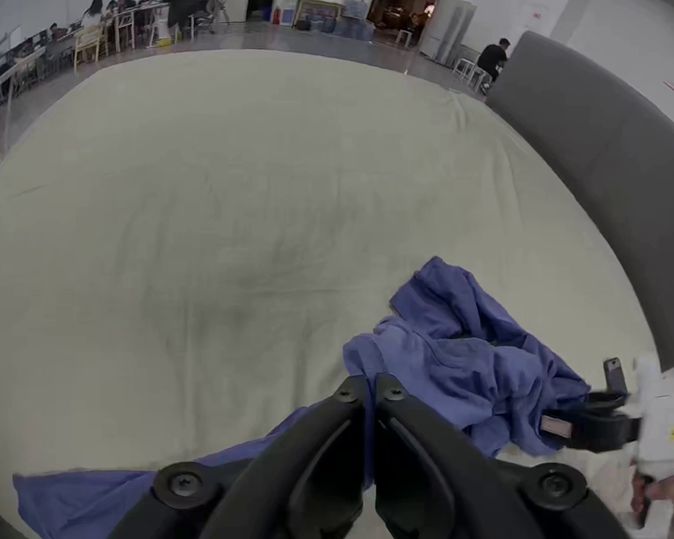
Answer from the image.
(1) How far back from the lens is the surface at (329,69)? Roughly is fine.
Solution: about 73 centimetres
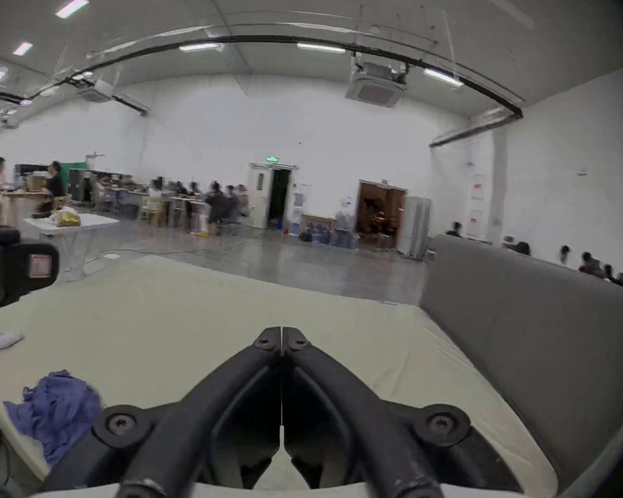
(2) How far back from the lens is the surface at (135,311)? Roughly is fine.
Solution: about 75 centimetres
